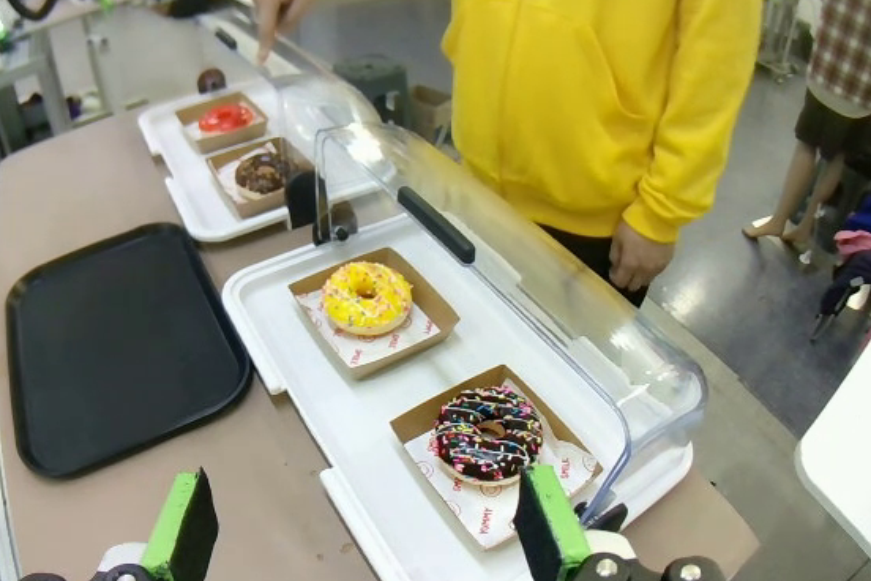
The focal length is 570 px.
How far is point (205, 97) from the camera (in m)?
0.980
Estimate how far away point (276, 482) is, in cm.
47.3
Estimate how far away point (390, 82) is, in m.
2.305
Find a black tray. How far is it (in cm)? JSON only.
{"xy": [125, 348], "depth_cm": 57.9}
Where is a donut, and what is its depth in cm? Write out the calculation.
Pixel: (486, 431)
Endpoints: (434, 435), (542, 435)
Apparent span = 542 - 434 = 108 px
Physical span ≈ 9.2 cm
Distance = focal length × physical span / apparent span = 570 × 9.2 / 108 = 48.6 cm
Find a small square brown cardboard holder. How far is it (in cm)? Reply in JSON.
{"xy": [426, 297], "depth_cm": 60.5}
